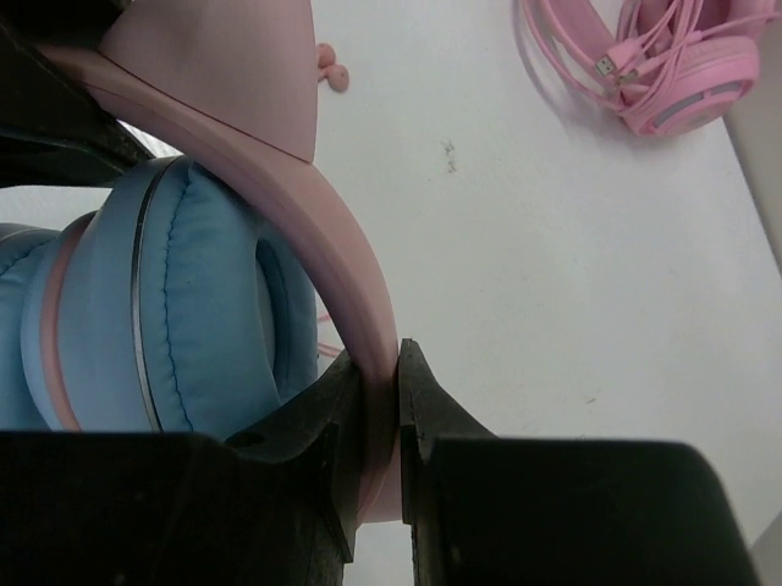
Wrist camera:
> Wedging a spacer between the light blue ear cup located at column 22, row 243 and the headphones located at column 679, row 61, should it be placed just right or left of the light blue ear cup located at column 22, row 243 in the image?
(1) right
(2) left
(1)
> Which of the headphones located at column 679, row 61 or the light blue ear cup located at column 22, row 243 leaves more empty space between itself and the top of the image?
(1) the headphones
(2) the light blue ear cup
(2)
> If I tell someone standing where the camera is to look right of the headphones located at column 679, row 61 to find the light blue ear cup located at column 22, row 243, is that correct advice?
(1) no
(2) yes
(1)
